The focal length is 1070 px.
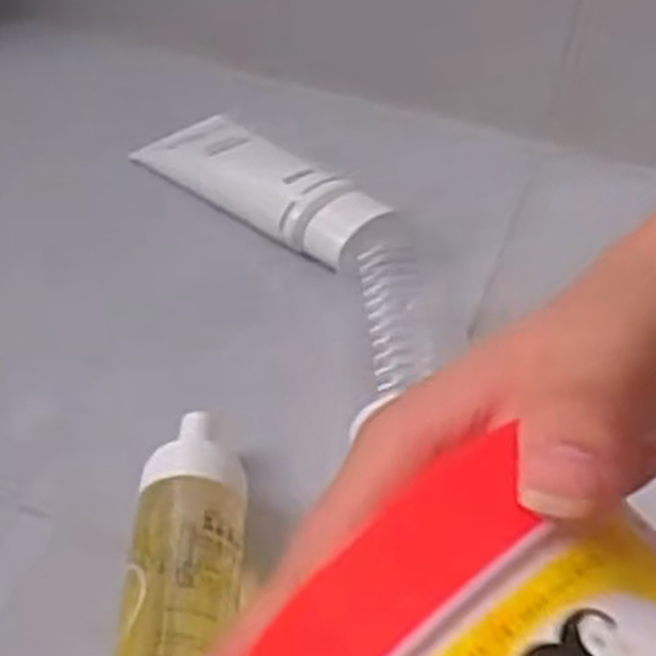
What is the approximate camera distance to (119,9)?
791 mm

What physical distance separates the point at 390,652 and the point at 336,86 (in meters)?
0.633

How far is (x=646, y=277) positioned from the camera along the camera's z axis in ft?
0.761

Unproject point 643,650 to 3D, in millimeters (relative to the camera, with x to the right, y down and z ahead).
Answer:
(46, 48, 162)

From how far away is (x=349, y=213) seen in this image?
23.49 inches

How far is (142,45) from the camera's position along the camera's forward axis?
0.804 metres

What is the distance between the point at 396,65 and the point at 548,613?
2.025 ft

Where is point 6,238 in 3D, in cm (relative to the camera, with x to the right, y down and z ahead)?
(-18.9, -5.3, 61.2)

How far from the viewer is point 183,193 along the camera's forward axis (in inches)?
25.56

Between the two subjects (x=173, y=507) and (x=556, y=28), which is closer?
(x=173, y=507)

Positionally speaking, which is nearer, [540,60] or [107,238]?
[107,238]

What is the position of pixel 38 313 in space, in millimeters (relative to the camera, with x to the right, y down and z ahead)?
(-156, -8, 562)

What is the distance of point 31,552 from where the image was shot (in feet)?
1.488

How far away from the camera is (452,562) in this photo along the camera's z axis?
167mm

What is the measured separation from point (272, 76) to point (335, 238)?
0.227 m

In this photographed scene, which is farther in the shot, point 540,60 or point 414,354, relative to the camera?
point 540,60

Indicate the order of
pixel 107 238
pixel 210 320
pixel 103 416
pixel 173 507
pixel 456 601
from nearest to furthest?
pixel 456 601 → pixel 173 507 → pixel 103 416 → pixel 210 320 → pixel 107 238

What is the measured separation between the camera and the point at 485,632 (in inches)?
6.37

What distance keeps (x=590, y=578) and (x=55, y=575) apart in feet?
1.077

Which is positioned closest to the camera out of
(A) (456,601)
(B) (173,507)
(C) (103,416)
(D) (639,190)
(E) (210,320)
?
(A) (456,601)

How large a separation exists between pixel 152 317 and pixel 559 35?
32.7cm

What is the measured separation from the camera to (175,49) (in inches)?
31.86

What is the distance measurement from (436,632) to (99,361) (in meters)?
0.400
